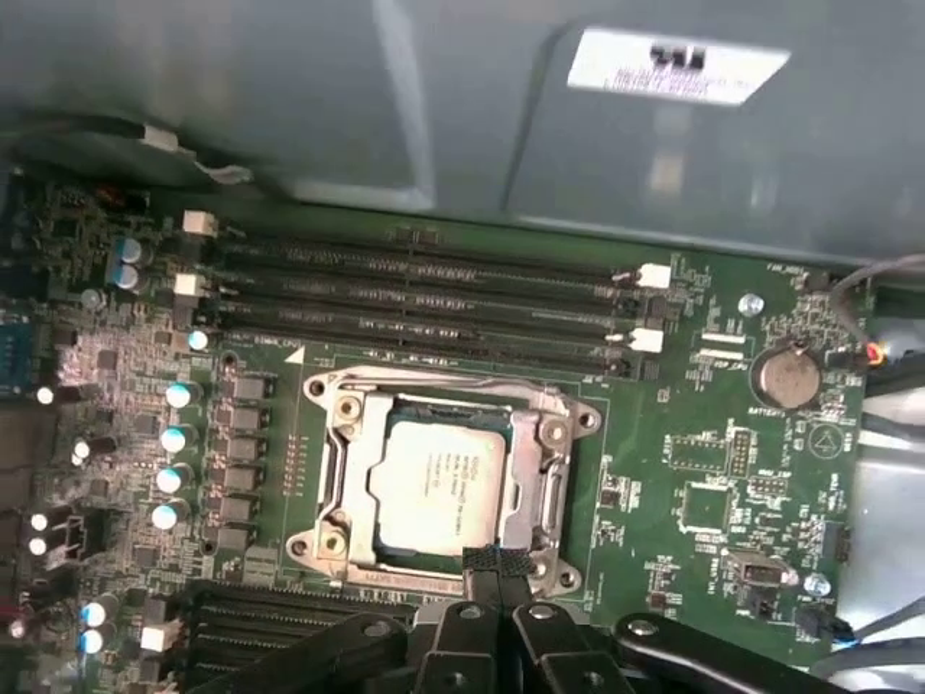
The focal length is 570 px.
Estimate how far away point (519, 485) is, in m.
0.193
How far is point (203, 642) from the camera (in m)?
0.195
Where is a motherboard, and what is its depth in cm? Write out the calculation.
Position in the image: (297, 404)
Edge pixels: (47, 434), (856, 456)
Size in pixels = √((856 - 47)² + (456 - 434)²) = 809 px
Physical size ≈ 28.7 cm
Distance = focal length · physical size / size in pixels = 570 · 28.7 / 809 = 20.2 cm
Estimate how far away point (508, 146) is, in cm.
13.1
